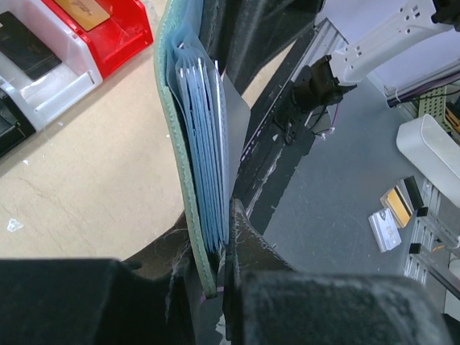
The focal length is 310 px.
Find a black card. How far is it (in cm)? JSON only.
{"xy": [9, 35], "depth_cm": 45.2}
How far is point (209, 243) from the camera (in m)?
0.099
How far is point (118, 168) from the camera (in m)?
0.487
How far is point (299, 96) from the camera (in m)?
0.691
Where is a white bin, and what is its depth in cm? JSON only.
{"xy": [424, 143], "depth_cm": 80.6}
